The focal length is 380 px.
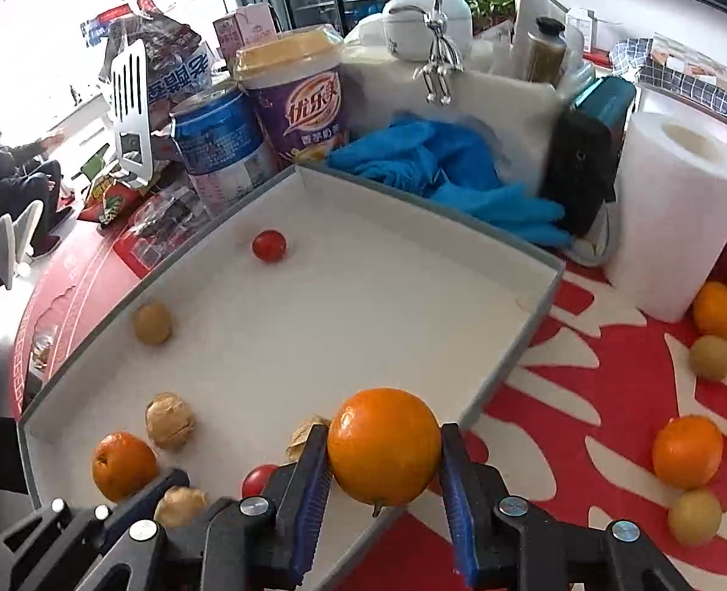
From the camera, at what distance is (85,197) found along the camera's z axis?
38.5 cm

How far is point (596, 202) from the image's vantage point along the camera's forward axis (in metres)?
0.196

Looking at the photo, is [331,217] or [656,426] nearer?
[656,426]

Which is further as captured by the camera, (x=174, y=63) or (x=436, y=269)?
(x=174, y=63)

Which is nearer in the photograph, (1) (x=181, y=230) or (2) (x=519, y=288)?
(2) (x=519, y=288)

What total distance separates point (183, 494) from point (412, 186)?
0.709 feet

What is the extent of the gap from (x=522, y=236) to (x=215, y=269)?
20.4 centimetres

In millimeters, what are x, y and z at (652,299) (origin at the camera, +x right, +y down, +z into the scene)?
(165, -3, 171)

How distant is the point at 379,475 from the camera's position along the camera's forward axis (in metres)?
0.091

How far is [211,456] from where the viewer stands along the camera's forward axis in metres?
0.166

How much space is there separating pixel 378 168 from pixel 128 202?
0.985 ft

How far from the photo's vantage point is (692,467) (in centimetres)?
9.9

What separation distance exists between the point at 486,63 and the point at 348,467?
9.19 inches

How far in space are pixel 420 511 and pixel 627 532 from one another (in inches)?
3.83

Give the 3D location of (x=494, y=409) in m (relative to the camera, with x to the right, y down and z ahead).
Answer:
(0.061, 0.052, 0.161)

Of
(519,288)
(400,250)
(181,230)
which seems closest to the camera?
(519,288)

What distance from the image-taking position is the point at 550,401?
158 mm

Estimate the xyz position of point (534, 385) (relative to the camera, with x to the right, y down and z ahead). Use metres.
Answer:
(0.082, 0.042, 0.165)

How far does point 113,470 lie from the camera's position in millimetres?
135

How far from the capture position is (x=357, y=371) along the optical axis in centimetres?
18.6

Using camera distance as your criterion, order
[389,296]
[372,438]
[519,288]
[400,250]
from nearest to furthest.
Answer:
[372,438] < [519,288] < [389,296] < [400,250]

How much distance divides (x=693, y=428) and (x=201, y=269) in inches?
11.59

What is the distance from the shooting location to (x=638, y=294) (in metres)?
0.177
